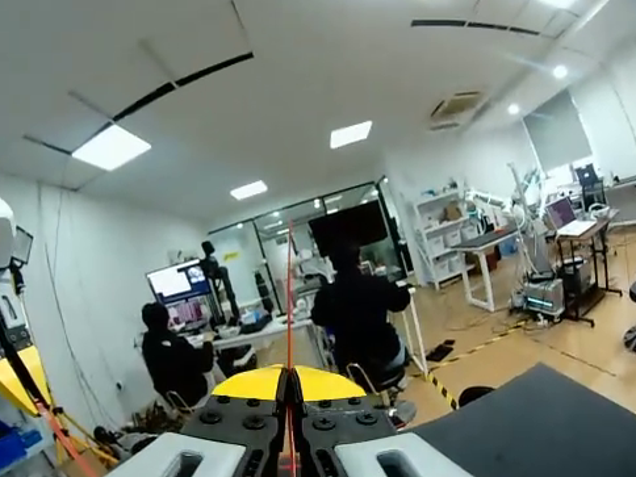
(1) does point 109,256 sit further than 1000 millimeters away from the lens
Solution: Yep.
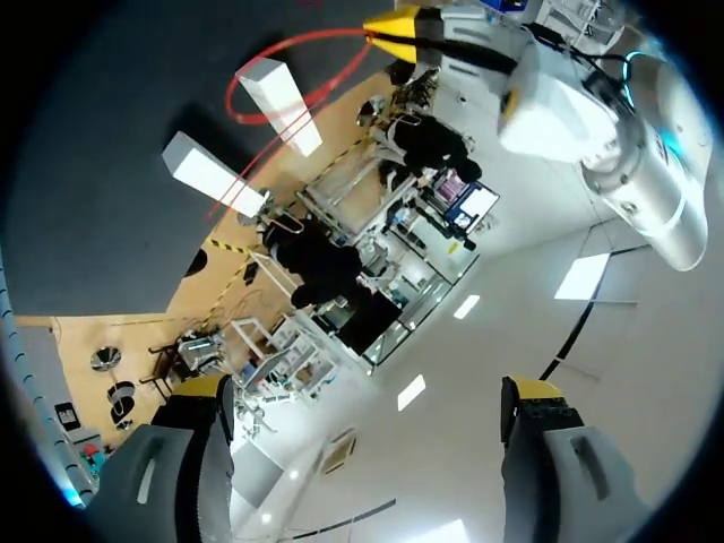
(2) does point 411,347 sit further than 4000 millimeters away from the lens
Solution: Yep.
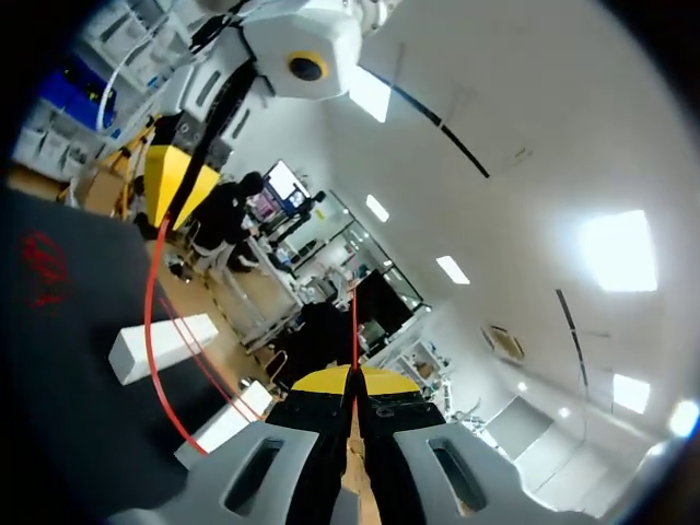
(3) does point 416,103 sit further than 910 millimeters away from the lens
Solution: Yep.
